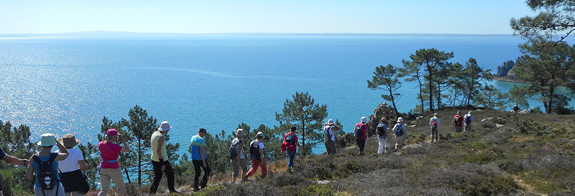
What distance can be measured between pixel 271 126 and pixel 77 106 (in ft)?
110

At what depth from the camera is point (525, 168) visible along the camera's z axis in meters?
8.27

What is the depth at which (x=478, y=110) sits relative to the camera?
34875 mm

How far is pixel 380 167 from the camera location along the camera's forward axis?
9539 millimetres

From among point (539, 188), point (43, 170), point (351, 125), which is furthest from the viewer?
point (351, 125)

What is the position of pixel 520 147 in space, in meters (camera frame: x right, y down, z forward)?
(8.37, 1.78, 11.95)

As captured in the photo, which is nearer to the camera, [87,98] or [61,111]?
[61,111]

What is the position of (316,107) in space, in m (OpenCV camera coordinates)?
(2.25, 0.74, 26.17)

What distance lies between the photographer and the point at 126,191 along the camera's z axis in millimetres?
7824

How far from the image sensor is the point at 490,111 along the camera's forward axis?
110 ft

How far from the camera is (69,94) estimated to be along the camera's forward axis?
65.2m

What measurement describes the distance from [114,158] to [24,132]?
1706 cm

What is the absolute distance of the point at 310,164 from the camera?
9562mm

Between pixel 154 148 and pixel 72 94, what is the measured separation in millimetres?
69956

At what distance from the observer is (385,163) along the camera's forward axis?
9.85m

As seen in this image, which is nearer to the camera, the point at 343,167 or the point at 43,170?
the point at 43,170

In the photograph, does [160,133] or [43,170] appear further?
[160,133]

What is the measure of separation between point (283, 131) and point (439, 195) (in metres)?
19.5

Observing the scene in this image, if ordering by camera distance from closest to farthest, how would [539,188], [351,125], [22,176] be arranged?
[539,188], [22,176], [351,125]

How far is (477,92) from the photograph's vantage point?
46969mm

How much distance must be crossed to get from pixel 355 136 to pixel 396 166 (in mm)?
2436

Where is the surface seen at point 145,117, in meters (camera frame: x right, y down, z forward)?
(-8.36, 1.17, 19.61)

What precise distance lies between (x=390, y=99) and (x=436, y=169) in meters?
36.3
